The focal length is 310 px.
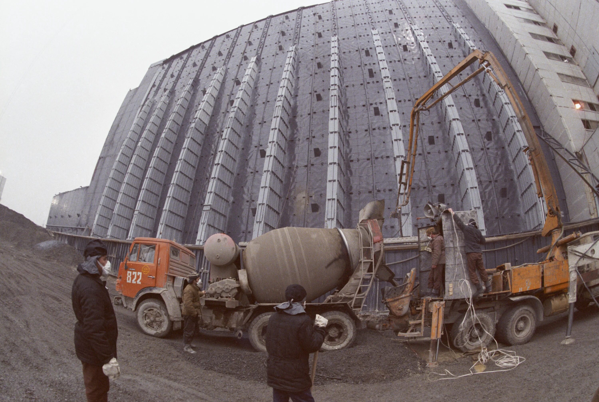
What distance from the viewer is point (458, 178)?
1780 centimetres

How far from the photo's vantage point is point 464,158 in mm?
16578

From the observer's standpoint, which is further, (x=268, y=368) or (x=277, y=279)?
(x=277, y=279)

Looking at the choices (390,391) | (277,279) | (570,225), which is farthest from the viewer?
(570,225)

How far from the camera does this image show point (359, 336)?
28.6 ft

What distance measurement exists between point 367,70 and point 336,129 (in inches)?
338

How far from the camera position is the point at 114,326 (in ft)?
10.2

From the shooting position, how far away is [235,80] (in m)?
26.4

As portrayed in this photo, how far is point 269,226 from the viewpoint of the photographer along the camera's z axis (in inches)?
690

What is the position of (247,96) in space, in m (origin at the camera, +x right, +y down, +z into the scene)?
(-4.09, -8.29, 24.56)

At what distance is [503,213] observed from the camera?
16.6m

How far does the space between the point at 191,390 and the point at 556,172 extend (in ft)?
66.5

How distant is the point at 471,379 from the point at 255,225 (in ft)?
42.3

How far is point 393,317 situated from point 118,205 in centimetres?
2149

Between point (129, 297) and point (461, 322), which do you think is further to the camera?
point (129, 297)

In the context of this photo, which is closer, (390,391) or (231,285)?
(390,391)

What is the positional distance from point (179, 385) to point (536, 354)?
6723 mm

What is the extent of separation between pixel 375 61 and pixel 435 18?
771cm

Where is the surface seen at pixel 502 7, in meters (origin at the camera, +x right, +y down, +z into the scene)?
(15.29, -14.58, 23.45)

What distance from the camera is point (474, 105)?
821 inches

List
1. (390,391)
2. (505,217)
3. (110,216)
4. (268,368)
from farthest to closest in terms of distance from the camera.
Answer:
(110,216) > (505,217) > (390,391) > (268,368)

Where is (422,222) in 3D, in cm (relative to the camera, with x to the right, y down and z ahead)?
(681, 117, 1719)

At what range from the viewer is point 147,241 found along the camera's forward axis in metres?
9.35
